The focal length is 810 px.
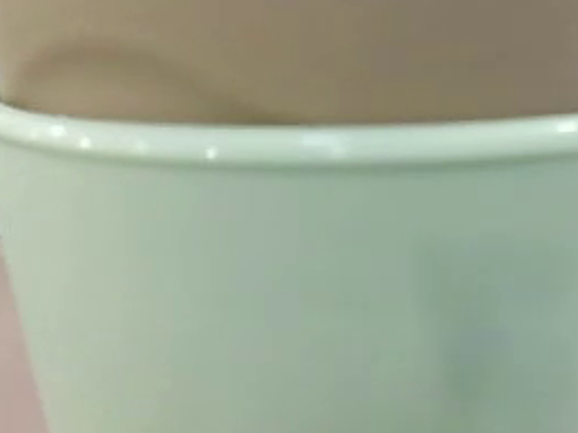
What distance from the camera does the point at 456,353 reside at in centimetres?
6.3

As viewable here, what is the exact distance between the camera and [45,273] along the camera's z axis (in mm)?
69

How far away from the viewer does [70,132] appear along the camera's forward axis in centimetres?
6.1

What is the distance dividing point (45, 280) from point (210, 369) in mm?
18

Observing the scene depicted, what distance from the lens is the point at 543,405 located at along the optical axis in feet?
0.22

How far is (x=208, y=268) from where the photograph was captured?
61mm

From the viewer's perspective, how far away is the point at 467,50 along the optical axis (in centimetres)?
5.7

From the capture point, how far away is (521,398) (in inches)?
2.61

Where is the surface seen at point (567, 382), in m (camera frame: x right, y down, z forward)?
(0.025, 0.015, 0.068)

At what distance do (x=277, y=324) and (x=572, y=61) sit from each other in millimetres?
30

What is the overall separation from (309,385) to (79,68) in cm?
3.1

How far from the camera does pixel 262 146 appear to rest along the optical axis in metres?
0.06

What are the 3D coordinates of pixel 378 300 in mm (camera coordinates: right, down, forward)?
(7, 6, 61)

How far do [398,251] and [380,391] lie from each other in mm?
13

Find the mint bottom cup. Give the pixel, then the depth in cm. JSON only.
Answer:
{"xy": [340, 422], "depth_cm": 6.5}
